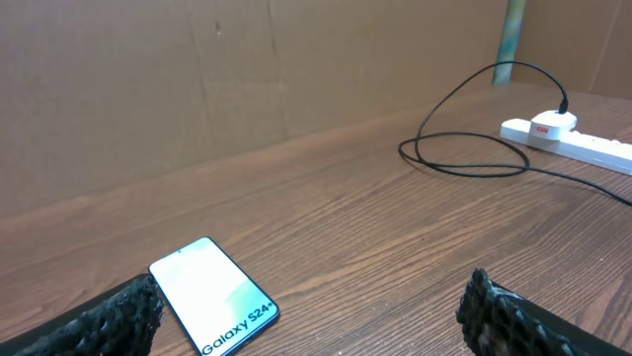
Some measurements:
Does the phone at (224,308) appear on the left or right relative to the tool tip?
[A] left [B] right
[A]
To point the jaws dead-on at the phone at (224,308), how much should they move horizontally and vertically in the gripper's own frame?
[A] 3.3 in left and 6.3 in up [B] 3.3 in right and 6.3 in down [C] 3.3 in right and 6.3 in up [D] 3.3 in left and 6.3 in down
[D]
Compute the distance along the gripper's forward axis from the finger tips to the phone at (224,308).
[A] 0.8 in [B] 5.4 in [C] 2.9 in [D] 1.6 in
[B]
